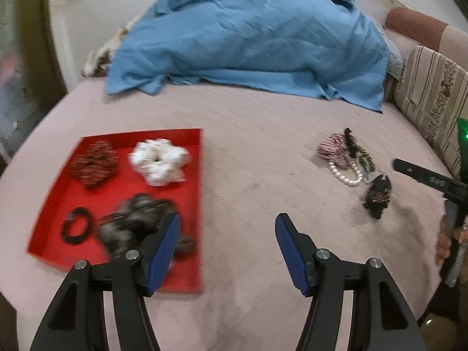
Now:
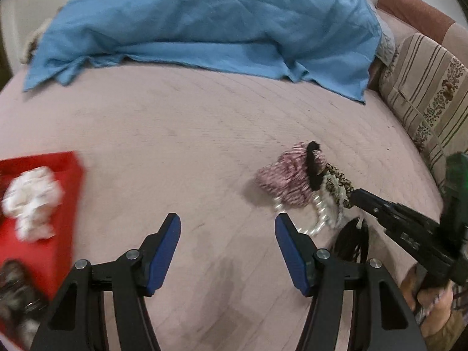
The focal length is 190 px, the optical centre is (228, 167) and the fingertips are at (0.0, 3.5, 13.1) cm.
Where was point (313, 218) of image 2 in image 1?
[354, 176]
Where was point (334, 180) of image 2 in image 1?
[363, 157]
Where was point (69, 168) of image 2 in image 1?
[195, 139]
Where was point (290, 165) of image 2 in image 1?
[337, 139]
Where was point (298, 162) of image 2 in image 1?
[341, 138]
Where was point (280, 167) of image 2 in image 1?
[331, 141]
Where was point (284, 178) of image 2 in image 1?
[334, 146]
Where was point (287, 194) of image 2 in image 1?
[337, 158]
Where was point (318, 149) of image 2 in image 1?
[351, 133]
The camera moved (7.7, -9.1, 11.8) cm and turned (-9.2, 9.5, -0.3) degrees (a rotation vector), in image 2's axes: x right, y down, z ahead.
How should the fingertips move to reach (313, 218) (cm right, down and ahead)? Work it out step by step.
Same point in image 1: (354, 176)
Lens distortion: large, but it has little effect on this depth
Without the rotation = (354, 176) rotated by (9.2, -9.5, 0.3) degrees = (313, 146)
Disparity in y = 146 - 218 = -72 px
Pixels from centre = 146 - 167 = -21 px
Depth = (focal length * move down - pixels from centre * move ahead) / disparity = (190 * (-9.1) - (-21) * 11.8) / (-72) = (-1729 - (-247.8)) / (-72) = -1481.2 / (-72) = 20.6 cm
Right of the camera ≈ 10.3 cm
Down from the camera ≈ 6.2 cm
Offset = (right, down, depth) - fingertips = (10.3, 6.2, 20.6) - (0.0, 3.5, 13.1) = (10.3, 2.7, 7.5) cm
If I closed now, would that point be between the fingertips? no
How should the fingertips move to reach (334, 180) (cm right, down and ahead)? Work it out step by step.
Same point in image 1: (363, 157)
Lens distortion: too large to triangulate
Estimated depth ≈ 22.5 cm
Right of the camera ≈ 14.1 cm
Down from the camera ≈ 1.7 cm
Offset = (right, down, depth) - fingertips = (14.1, 1.7, 22.5) - (0.0, 3.5, 13.1) = (14.1, -1.8, 9.4) cm
If I closed now, would that point be between the fingertips? no
